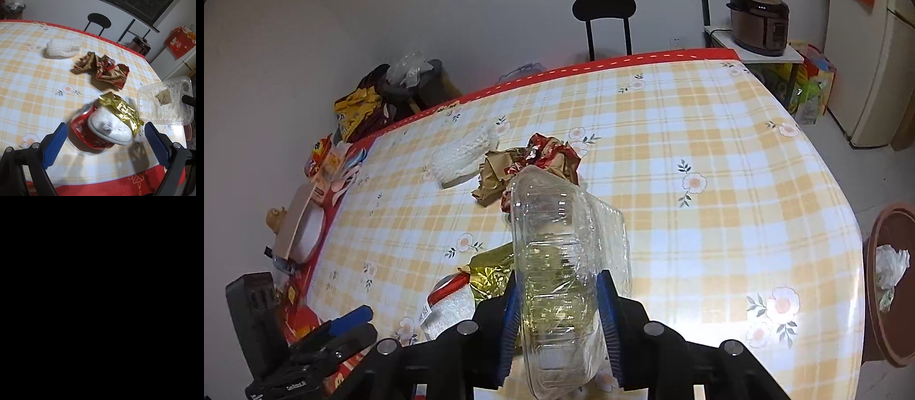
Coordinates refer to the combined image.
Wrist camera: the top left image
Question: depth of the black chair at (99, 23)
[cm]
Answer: About 83.7 cm

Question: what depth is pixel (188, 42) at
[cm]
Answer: About 99.8 cm

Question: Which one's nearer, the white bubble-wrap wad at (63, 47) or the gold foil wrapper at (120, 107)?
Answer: The gold foil wrapper

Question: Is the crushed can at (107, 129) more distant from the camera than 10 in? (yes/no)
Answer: No

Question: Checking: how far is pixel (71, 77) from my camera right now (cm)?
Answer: About 30.2 cm

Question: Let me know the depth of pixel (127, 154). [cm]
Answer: About 24.2 cm

